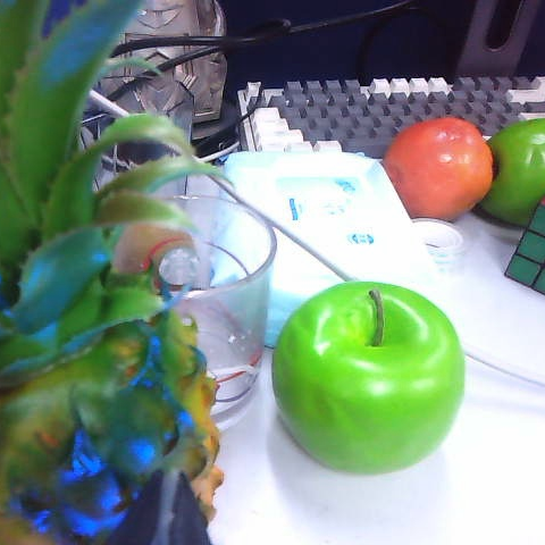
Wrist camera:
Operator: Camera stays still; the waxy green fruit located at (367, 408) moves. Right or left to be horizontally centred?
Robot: left
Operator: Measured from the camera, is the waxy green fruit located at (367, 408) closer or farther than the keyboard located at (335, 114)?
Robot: closer
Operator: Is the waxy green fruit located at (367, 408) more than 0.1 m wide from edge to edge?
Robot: no
